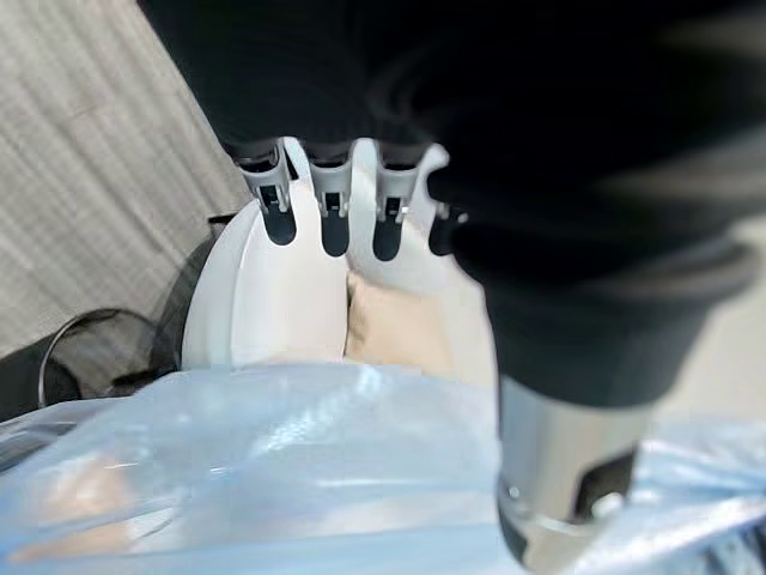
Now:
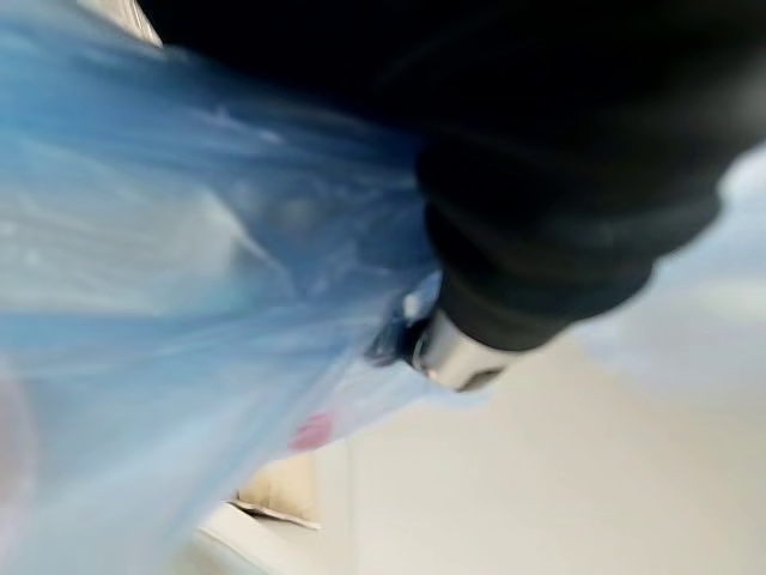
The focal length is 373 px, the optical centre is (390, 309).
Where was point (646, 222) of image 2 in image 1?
on the gripper
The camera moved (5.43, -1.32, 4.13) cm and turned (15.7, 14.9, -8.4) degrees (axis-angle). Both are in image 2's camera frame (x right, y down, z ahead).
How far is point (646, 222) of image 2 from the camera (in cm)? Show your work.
Match in image 1: it moves with the camera, so can't triangulate
Depth by eye ≈ 5.2 cm
